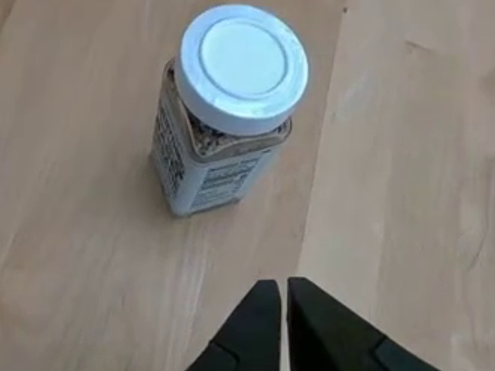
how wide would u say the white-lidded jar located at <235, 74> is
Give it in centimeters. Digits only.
5.1
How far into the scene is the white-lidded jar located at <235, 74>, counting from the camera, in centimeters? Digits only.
15.9
